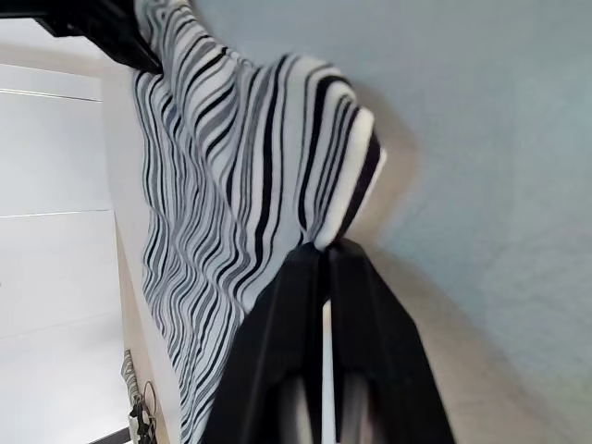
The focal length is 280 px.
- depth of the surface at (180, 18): 152 millimetres
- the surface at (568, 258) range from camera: 62 millimetres
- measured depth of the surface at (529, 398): 67 millimetres
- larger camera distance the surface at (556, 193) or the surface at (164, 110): the surface at (164, 110)
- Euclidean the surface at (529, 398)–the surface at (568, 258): 35 millimetres
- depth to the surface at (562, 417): 63 millimetres
